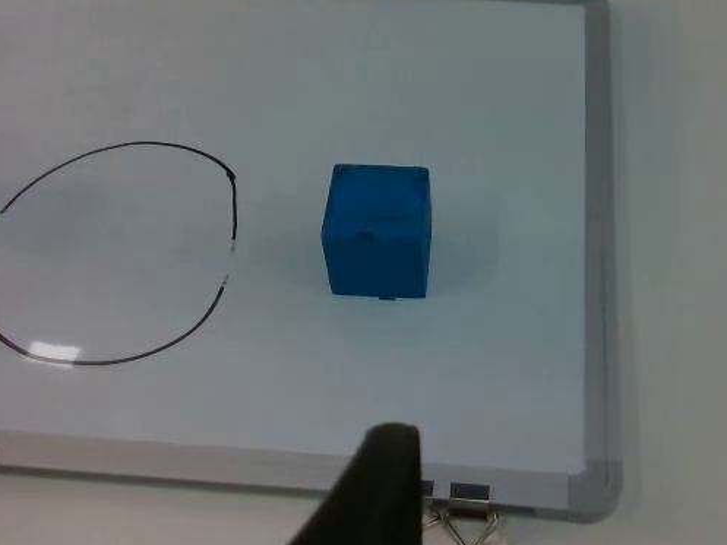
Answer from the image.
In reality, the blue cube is 5.3 cm wide.
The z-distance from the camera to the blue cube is 42.6 cm.
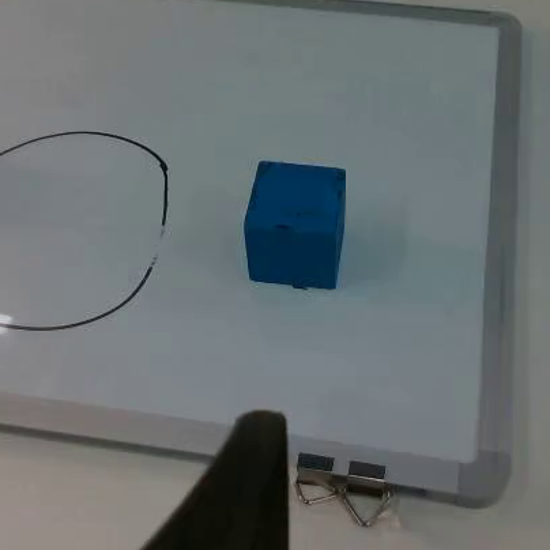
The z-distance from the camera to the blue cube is 43.0 cm.
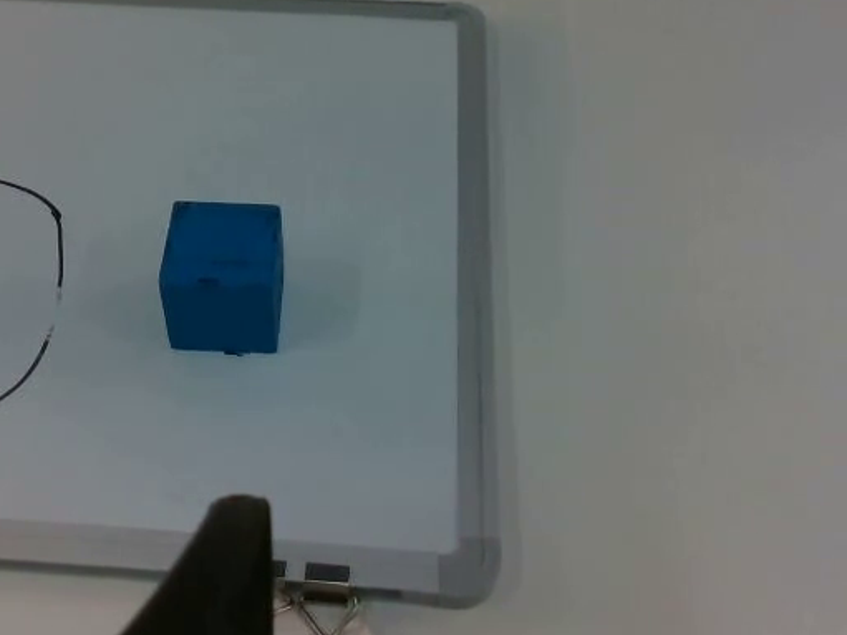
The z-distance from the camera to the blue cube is 42.6 cm.
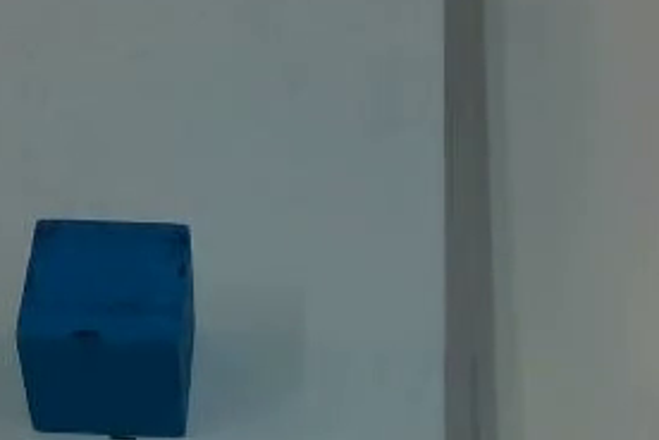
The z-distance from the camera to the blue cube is 42.7 cm.
